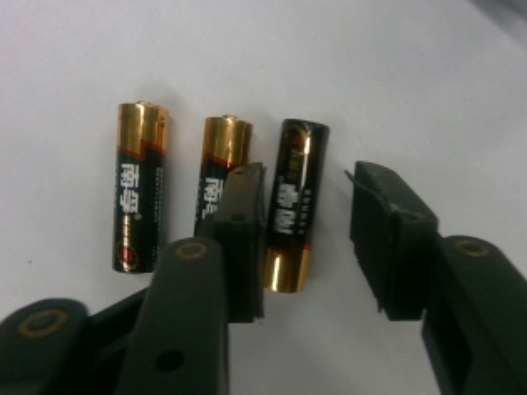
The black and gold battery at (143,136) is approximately 13 millimeters in width.
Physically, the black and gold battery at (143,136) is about 49 millimeters in length.
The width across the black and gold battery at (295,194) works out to 13 millimeters.
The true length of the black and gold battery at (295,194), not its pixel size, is 49 millimeters.
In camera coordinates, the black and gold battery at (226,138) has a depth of 102 millimeters.
